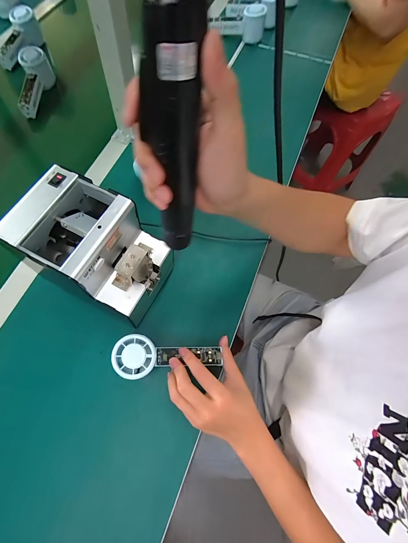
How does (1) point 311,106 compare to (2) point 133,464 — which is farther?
(1) point 311,106

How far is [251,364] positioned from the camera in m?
0.551

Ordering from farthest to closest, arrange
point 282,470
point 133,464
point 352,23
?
1. point 352,23
2. point 133,464
3. point 282,470

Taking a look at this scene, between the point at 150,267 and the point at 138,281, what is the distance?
2.6 centimetres

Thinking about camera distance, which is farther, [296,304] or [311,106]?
[311,106]

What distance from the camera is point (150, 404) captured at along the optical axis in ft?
1.412

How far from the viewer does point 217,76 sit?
16.2 centimetres

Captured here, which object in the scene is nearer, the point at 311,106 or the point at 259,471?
the point at 259,471

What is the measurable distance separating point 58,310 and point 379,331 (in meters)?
0.506

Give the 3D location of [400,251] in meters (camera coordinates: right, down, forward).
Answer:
(0.224, -0.019, 0.316)

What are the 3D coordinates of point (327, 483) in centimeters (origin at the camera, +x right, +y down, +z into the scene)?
(13.4, 23.9, 27.6)

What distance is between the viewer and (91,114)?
1.186 metres

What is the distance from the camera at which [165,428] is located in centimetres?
40.7

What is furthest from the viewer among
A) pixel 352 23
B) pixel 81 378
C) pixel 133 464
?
pixel 352 23

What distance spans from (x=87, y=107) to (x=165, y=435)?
135.2 cm

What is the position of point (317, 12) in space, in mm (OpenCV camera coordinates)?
(326, -763, 844)

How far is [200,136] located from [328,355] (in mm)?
316

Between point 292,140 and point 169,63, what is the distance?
1005 millimetres

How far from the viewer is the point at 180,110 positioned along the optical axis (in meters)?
0.185

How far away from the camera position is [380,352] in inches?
10.80

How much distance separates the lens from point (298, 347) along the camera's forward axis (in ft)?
1.426

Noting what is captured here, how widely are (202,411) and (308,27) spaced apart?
3.601 ft

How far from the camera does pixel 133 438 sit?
38.4cm
